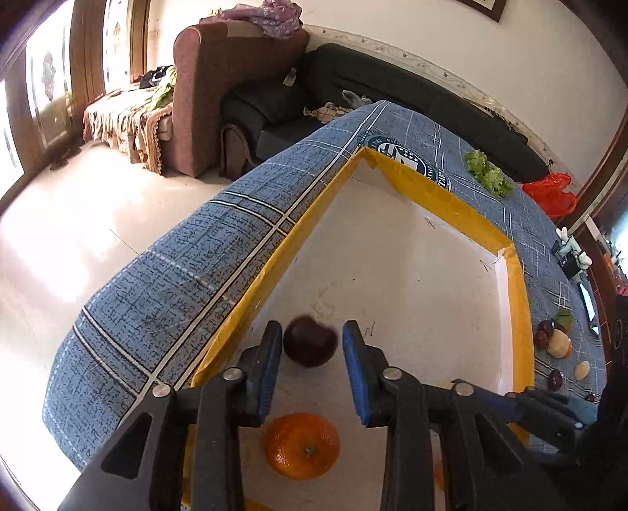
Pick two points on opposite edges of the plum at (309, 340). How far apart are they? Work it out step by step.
Real size ~ 2.6 cm
Edges: (297, 363), (320, 322)
Size in pixels = sqrt((320 - 297)**2 + (363 - 322)**2) = 47 px
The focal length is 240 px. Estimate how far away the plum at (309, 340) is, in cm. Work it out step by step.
Distance = focal length * real size / size in pixels = 240 * 2.6 / 47 = 13.3 cm
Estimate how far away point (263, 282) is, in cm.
12.1
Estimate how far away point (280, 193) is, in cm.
21.0
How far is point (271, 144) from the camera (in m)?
1.021
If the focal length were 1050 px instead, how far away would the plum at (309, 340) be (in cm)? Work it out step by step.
Distance = focal length * real size / size in pixels = 1050 * 2.6 / 47 = 58.1 cm
